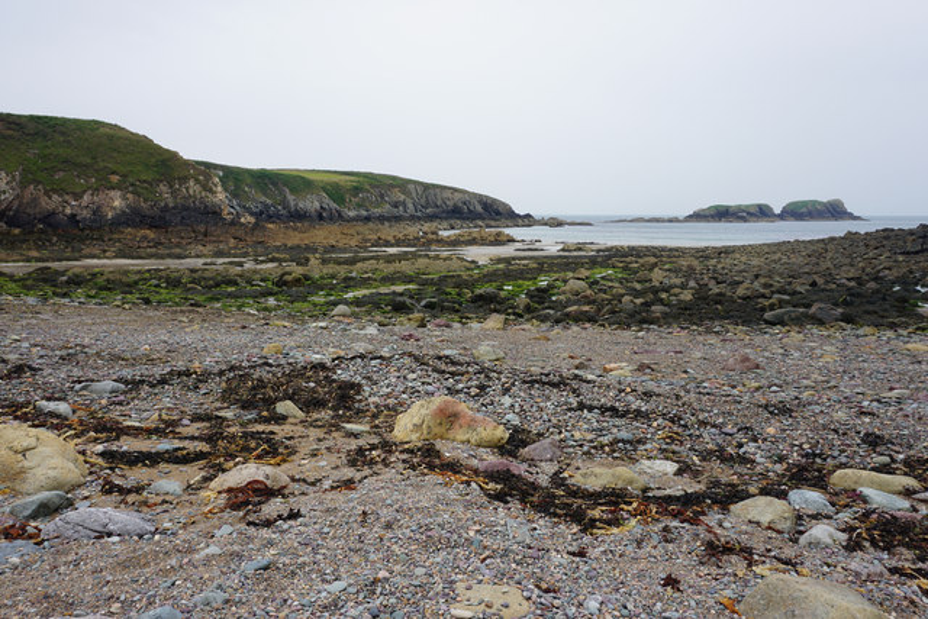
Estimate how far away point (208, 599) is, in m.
3.354
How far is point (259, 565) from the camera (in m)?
3.783
